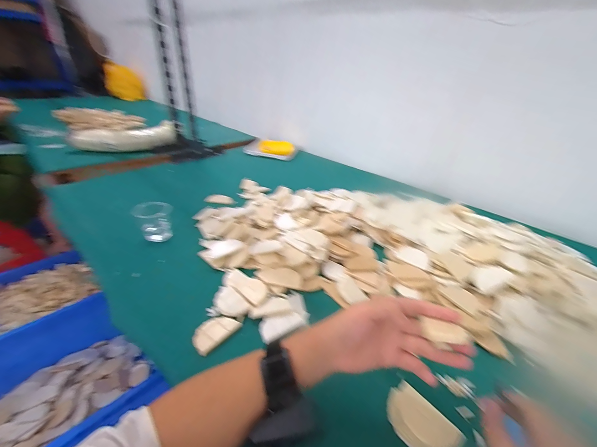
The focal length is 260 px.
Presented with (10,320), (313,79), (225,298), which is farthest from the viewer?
(313,79)

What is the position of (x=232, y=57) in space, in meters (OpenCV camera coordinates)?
(-0.302, -0.758, 1.183)

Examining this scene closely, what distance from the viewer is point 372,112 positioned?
1.22 m

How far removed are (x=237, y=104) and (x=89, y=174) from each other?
741 millimetres

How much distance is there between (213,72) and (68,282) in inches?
45.37

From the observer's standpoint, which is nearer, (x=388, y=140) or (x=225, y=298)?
(x=225, y=298)

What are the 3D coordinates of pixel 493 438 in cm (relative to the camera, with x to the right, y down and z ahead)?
(18.3, 20.2, 24.4)

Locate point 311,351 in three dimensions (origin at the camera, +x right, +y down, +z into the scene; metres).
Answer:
(0.014, 0.146, 0.295)

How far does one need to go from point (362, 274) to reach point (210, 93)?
1.12 m

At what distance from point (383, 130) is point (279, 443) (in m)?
1.25

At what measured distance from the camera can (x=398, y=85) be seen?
3.628ft

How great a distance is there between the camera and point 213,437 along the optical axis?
261mm

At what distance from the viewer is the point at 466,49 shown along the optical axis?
0.92 metres

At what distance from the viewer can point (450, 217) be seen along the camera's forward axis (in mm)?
641

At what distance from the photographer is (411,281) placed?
0.51 m

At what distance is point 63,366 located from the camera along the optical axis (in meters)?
0.79

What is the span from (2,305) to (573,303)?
1791 millimetres

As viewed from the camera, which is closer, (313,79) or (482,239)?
(482,239)

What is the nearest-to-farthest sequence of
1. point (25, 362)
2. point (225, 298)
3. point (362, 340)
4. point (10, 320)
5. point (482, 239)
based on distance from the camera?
point (362, 340)
point (225, 298)
point (482, 239)
point (25, 362)
point (10, 320)

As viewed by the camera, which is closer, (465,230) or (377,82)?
(465,230)

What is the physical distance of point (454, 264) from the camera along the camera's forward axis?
0.52 m

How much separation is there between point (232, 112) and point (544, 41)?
49.06 inches

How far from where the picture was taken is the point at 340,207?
0.69m
